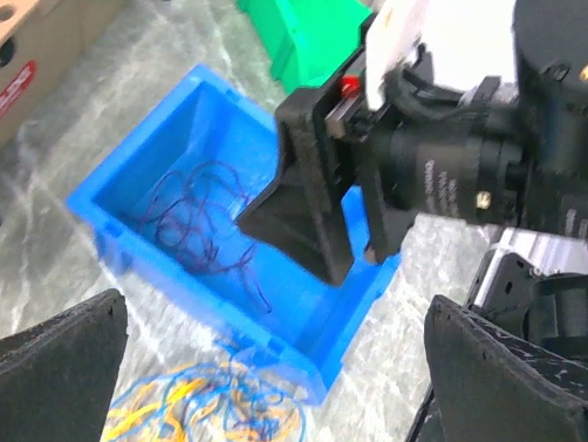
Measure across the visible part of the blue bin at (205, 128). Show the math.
True span ≈ 23.8 cm
Edges: (123, 142), (361, 320)
Apparent span = √((361 − 123)² + (320 − 142)²) = 297 px
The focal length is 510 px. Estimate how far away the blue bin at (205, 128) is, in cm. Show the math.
Distance = focal length × true span / apparent span = 510 × 23.8 / 297 = 40.9 cm
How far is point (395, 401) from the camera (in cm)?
48.5
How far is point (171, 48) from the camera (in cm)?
51.9
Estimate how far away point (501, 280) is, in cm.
55.6
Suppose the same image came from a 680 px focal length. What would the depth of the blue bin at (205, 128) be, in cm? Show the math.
Distance = focal length × true span / apparent span = 680 × 23.8 / 297 = 54.5 cm
